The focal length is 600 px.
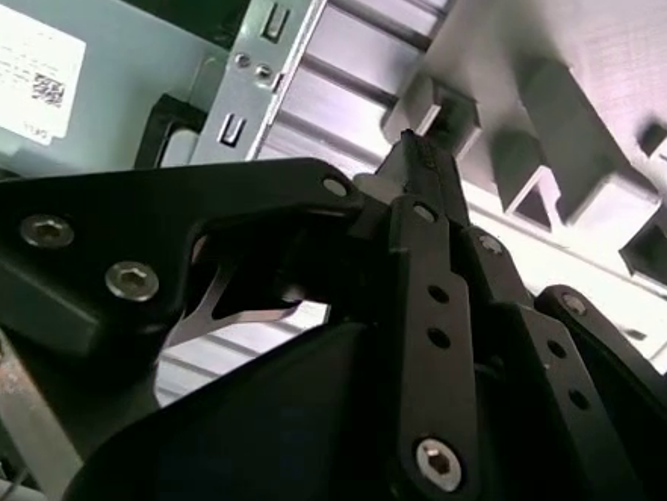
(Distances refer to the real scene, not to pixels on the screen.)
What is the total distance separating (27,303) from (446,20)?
0.292m

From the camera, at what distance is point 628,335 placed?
0.441 m

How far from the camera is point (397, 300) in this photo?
0.300 feet

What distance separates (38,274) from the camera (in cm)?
7.4

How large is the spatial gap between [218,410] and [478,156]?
1.036ft

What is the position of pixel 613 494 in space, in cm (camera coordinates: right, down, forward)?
(3.3, 2.9, 7.1)

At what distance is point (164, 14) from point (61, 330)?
140 mm

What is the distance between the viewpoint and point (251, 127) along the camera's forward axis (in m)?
0.186

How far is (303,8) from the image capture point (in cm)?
16.2

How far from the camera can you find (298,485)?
0.067 metres

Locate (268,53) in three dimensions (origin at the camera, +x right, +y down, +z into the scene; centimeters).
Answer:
(-1.9, -5.7, 17.1)

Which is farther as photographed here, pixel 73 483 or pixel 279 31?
pixel 279 31

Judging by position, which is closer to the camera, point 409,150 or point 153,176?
point 153,176

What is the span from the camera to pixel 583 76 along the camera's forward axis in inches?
12.75

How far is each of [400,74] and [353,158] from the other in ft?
0.203

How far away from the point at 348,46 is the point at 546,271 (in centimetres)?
20.7

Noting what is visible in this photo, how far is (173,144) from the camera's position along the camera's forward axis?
195mm

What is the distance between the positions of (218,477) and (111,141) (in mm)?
169

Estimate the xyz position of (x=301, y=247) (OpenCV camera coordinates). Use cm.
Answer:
(-0.6, -0.1, 11.1)

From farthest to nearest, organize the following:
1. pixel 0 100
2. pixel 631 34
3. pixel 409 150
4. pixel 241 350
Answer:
pixel 241 350 > pixel 631 34 > pixel 0 100 > pixel 409 150

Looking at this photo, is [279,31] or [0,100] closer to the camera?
[279,31]

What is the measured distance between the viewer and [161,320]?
0.249 ft

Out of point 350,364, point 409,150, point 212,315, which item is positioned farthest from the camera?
point 409,150
